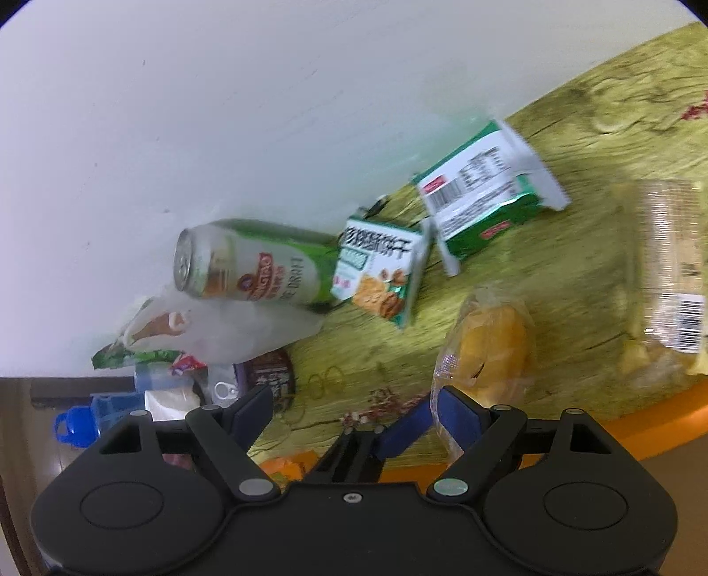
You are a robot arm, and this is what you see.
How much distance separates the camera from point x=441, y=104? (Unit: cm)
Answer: 19.6 cm
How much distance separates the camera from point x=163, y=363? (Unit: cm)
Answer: 58.6 cm
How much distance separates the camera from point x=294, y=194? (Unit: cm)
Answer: 26.5 cm
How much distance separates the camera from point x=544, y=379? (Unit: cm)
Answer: 20.3 cm
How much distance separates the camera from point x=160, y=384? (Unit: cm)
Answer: 52.4 cm
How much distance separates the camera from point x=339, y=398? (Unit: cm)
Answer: 34.7 cm
